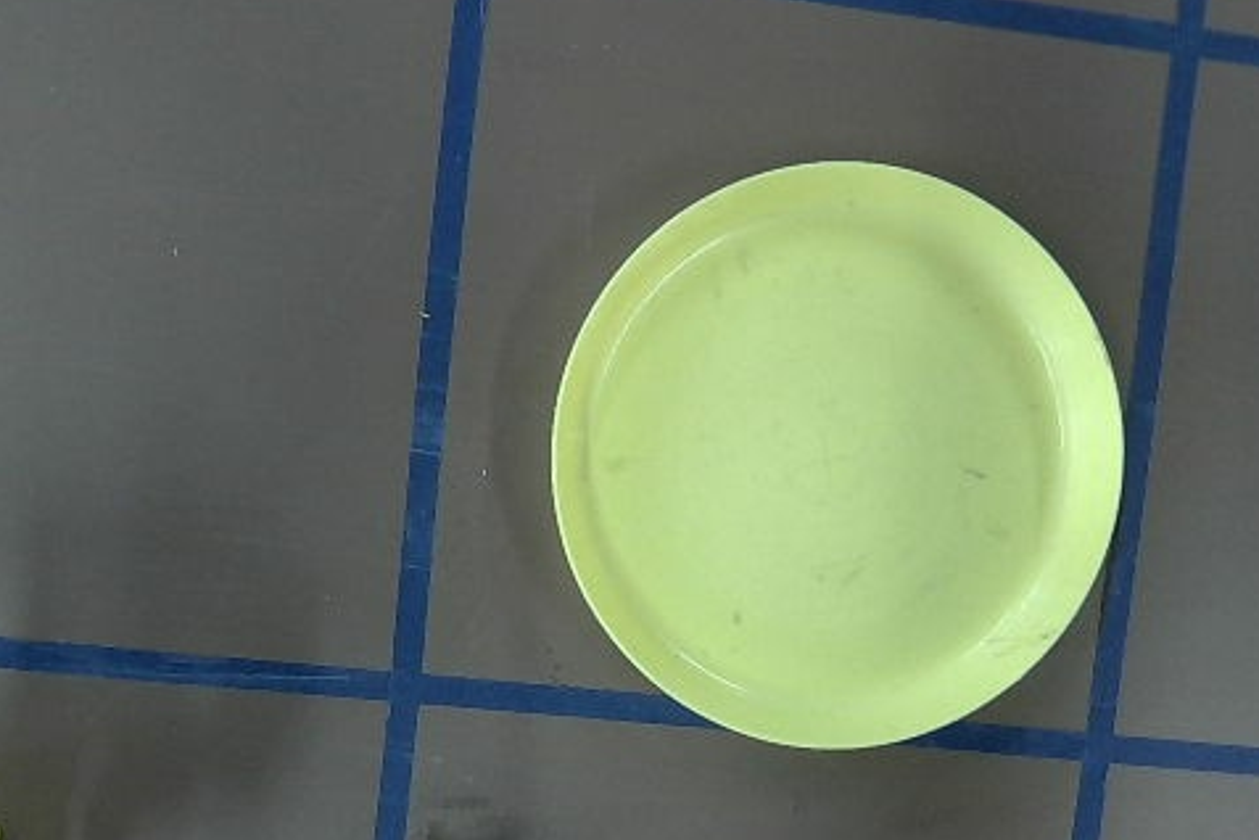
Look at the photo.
- For my lab report, what is the width of the yellow plate?
- It measures about 7.2 inches.
- the depth at the yellow plate?
- Estimated at 15.7 inches.
